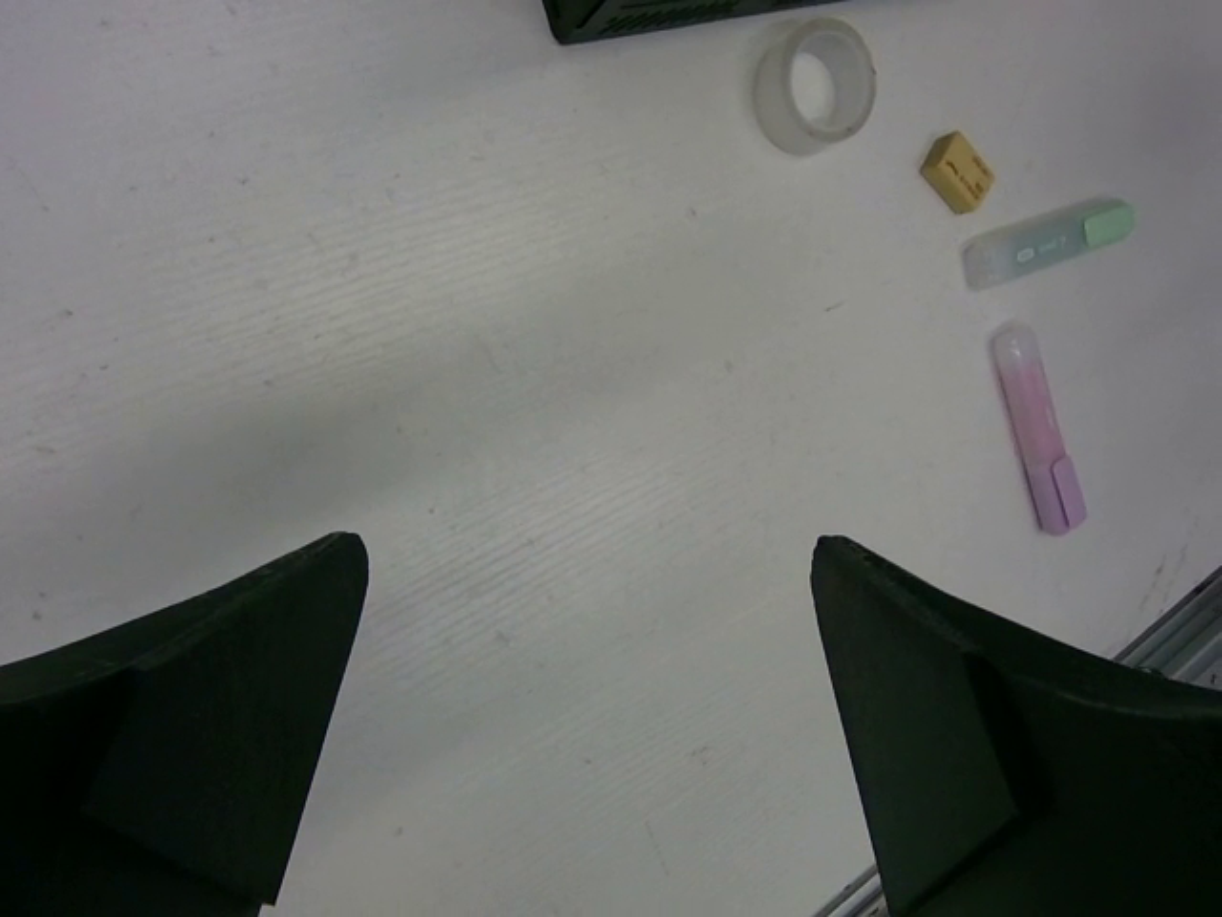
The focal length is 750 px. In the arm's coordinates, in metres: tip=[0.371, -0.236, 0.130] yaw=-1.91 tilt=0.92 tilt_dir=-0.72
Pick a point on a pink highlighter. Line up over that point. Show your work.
Pink highlighter: at (1054, 486)
Going straight down, the gripper lands at: (442, 498)
Gap right in the picture ≈ 0.321 m
Gap up in the picture ≈ -0.008 m
Picture right, in the arm's axes = (cos(yaw), sin(yaw)) = (cos(-1.91), sin(-1.91)) = (-0.333, -0.943)
Picture up, in the arm's axes = (-sin(yaw), cos(yaw)) = (0.943, -0.333)
Move = gap right × picture right + gap up × picture up = 0.321 × (-0.333, -0.943) + (-0.008) × (0.943, -0.333) = (-0.114, -0.300) m
Goal = tip + move = (0.371, -0.236) + (-0.114, -0.300) = (0.257, -0.536) m
Distance to move = √((-0.114)² + (-0.300)²) = 0.321 m
Lined up to begin with (within 0.02 m)? 0.321 ≥ 0.02, so no
